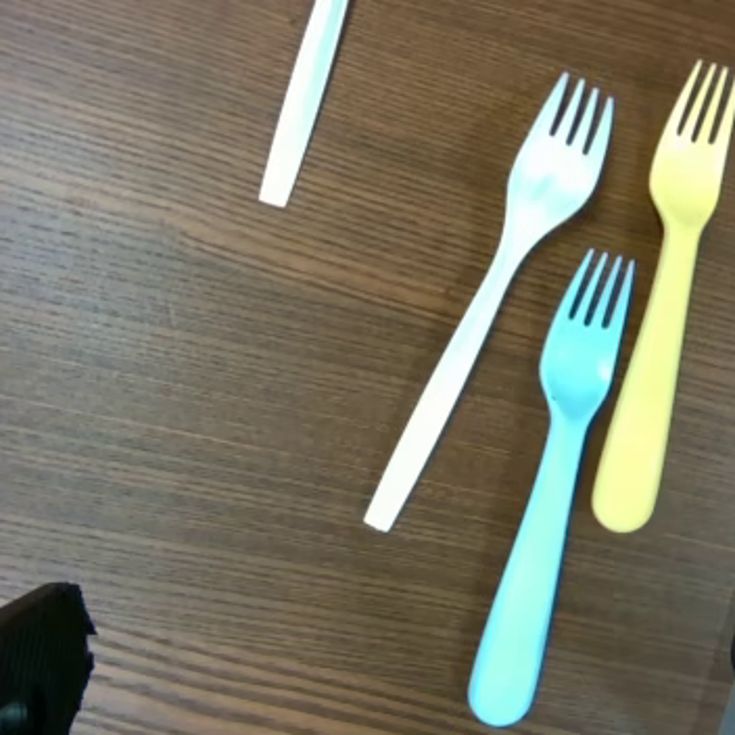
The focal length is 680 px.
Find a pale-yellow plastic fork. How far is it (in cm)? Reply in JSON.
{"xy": [694, 143], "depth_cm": 23.3}
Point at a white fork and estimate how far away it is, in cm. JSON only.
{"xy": [560, 159], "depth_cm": 22.0}
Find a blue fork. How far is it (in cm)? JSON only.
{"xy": [583, 343], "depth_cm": 22.8}
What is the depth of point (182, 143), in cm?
21.8
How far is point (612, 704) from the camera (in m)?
0.232
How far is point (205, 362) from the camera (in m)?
0.218
